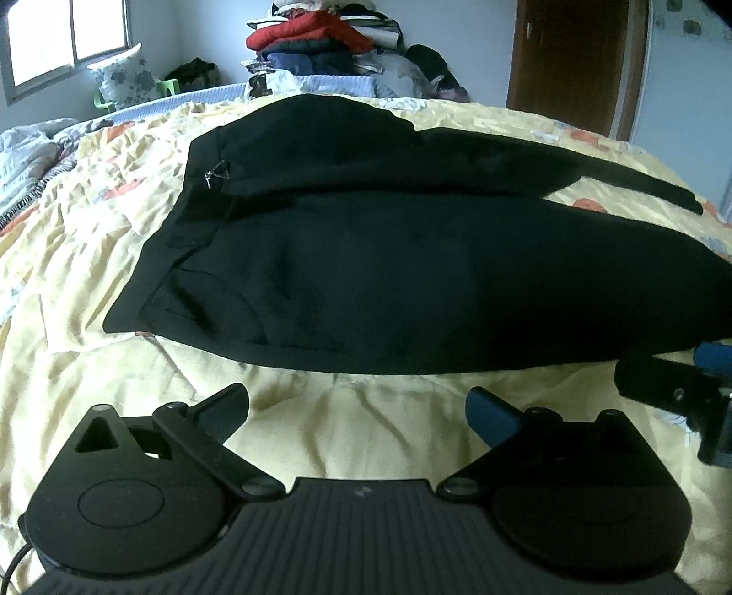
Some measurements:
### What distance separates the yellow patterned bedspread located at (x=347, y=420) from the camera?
15.5 cm

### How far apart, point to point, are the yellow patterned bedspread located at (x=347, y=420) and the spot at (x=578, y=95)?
272.9 cm

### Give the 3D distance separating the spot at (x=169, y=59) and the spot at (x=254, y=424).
304.3 cm

